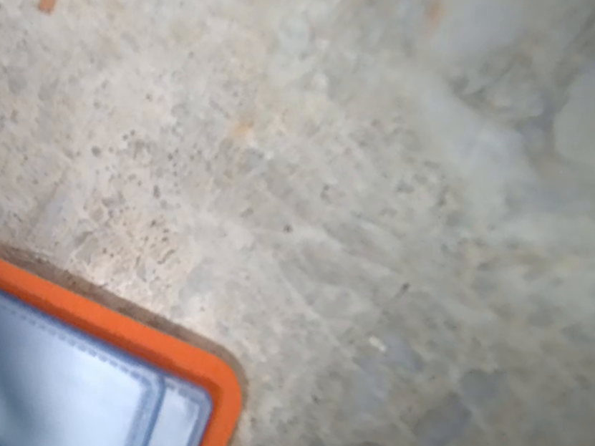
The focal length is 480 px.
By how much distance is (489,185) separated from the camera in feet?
0.26

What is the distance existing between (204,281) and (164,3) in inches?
1.64

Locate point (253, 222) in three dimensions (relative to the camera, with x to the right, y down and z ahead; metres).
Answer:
(-0.008, 0.000, 0.081)

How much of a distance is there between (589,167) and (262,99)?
42 mm

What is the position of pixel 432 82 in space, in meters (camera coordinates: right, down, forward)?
(0.016, -0.017, 0.079)

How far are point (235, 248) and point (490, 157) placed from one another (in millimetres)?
35

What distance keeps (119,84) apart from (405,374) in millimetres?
63

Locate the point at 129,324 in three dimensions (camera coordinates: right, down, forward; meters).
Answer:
(-0.029, 0.017, 0.081)

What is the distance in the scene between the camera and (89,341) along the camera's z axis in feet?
0.26

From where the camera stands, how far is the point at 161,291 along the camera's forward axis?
0.08 m

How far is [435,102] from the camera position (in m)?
0.08

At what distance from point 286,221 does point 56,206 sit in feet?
0.13

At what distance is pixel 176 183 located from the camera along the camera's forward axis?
8.1 cm

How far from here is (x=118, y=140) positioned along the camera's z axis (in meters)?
0.08

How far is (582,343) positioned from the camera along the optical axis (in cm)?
8.1

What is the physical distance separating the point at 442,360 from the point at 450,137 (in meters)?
0.03

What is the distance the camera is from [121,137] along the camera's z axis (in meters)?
0.08

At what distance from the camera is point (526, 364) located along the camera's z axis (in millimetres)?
82
